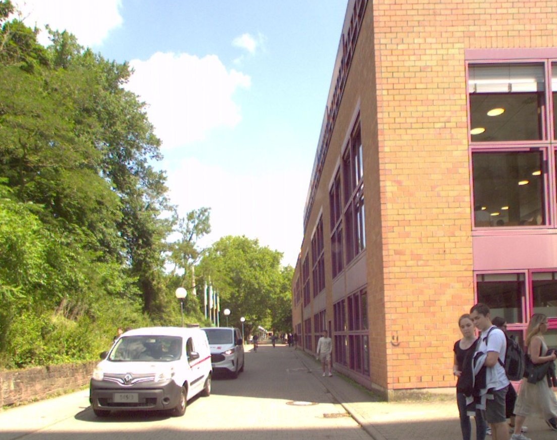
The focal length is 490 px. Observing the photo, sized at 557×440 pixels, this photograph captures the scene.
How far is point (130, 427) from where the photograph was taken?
27.1ft

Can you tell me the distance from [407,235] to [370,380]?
392 centimetres

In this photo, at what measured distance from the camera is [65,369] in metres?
13.4

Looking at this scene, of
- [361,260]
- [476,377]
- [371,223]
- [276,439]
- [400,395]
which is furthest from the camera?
[361,260]

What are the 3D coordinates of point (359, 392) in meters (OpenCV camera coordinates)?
(2.17, 4.44, 12.30)

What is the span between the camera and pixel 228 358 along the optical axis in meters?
17.1

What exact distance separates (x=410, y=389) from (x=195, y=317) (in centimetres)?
3746

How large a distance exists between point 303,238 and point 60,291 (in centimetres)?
2700

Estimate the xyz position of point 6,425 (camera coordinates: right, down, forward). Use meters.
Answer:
(-4.89, 3.60, 8.38)

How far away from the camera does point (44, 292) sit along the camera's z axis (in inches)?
584

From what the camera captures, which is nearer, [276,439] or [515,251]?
[276,439]

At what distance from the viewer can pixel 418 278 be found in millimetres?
10747

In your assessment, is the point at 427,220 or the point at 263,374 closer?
the point at 427,220

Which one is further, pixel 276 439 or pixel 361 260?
pixel 361 260

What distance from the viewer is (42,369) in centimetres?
1214

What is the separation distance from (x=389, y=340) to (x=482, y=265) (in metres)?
2.65

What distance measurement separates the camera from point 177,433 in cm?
749

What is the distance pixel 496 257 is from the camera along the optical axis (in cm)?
1085

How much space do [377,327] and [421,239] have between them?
86.5 inches

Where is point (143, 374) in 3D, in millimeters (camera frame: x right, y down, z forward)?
(-2545, 2832, 8934)

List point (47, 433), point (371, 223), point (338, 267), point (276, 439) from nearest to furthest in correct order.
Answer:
point (276, 439), point (47, 433), point (371, 223), point (338, 267)

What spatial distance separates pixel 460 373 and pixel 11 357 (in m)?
10.4

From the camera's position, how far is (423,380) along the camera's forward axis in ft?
33.6
